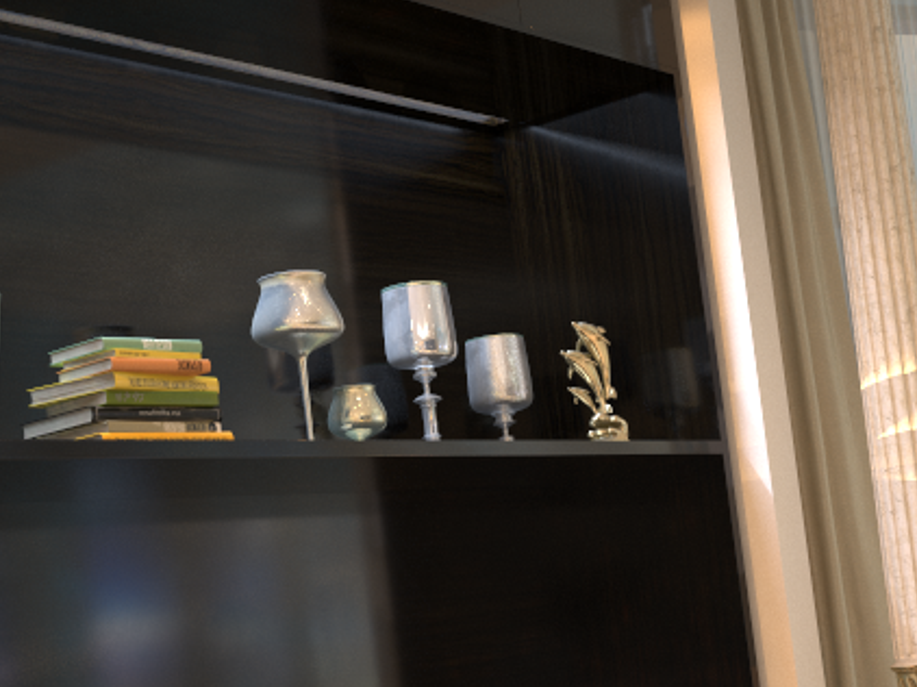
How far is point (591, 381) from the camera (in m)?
4.444
